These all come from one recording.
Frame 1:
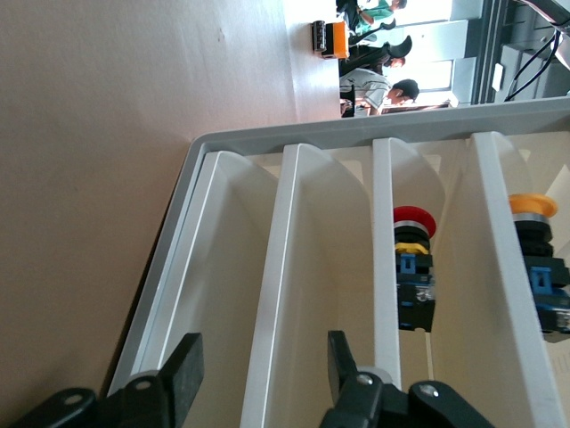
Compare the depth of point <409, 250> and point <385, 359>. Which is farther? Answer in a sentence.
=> I'd go with point <409, 250>.
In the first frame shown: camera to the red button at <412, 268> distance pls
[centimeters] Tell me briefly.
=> Maybe 20.2cm.
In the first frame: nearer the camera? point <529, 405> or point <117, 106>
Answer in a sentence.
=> Point <529, 405> sits closer.
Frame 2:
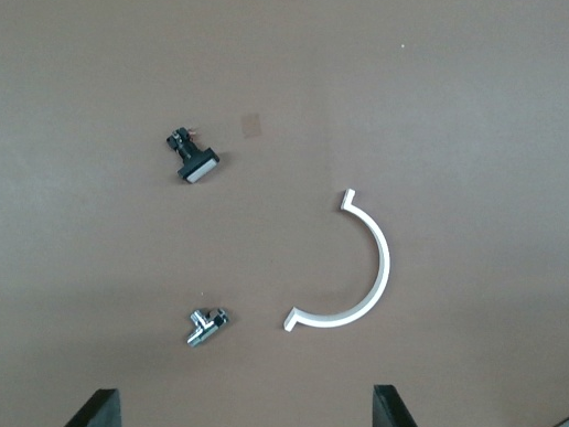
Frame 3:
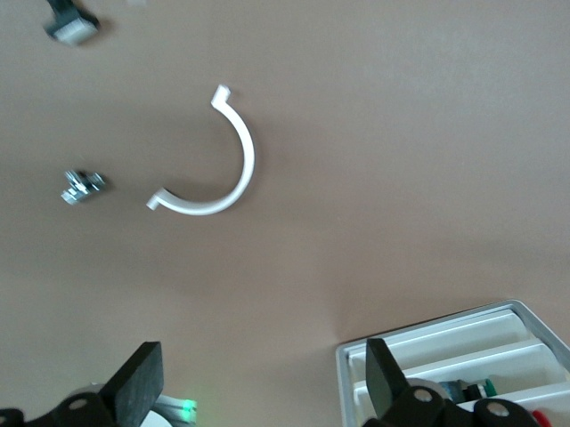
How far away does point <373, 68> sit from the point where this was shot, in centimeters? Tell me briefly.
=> Approximately 40.9cm.
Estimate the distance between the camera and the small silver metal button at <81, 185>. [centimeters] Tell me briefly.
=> 47.3cm.
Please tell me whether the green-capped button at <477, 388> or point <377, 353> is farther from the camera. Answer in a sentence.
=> That would be the green-capped button at <477, 388>.
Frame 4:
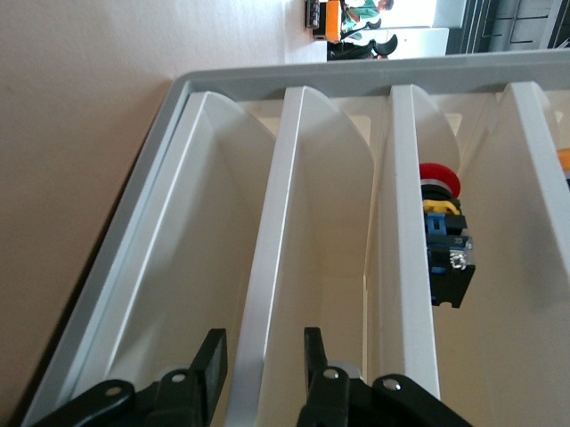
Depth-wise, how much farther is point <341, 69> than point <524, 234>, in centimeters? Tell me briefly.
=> Roughly 4.3cm.
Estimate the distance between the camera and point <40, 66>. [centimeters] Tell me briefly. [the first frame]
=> Estimated at 15.9cm.
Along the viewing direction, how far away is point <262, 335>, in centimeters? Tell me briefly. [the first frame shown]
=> Estimated at 19.5cm.
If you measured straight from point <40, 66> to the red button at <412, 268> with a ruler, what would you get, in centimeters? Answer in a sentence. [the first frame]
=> The distance is about 21.7cm.
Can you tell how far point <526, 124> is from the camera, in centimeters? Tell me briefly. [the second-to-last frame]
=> Looks like 41.9cm.
